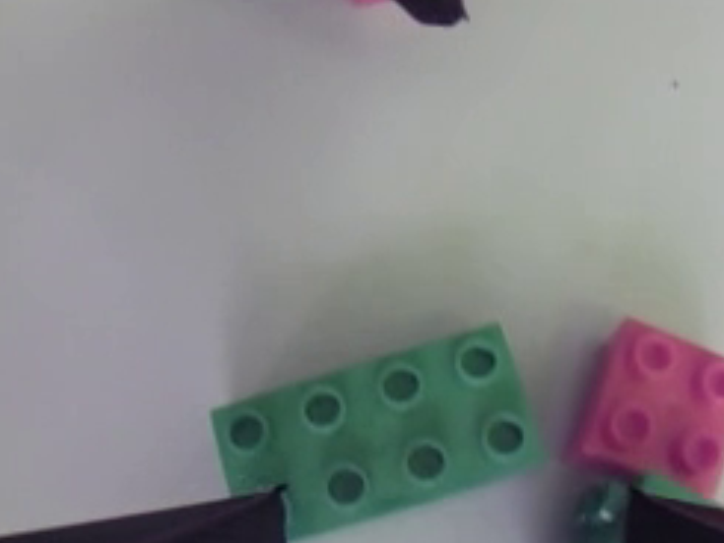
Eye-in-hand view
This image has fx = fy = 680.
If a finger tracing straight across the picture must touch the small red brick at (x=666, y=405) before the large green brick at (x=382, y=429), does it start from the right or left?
right
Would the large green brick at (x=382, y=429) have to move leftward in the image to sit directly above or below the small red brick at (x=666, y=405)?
no
